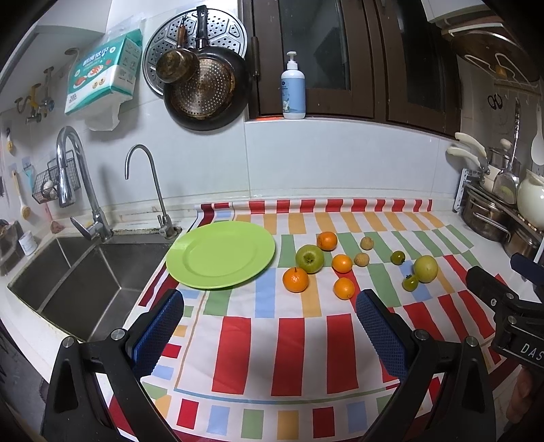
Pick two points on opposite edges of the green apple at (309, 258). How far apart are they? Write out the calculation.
True size ~ 4.9 cm
Endpoints: (298, 250), (321, 267)
Apparent size = sqrt((321 - 298)**2 + (267 - 250)**2) = 29 px
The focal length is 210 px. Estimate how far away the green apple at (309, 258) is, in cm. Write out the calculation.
Depth = focal length * true size / apparent size = 210 * 4.9 / 29 = 35.5 cm
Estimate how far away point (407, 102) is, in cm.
45.1
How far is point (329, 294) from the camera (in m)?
0.31
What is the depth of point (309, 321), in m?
0.27
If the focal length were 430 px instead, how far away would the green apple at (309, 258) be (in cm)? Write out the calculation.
Depth = focal length * true size / apparent size = 430 * 4.9 / 29 = 72.7 cm
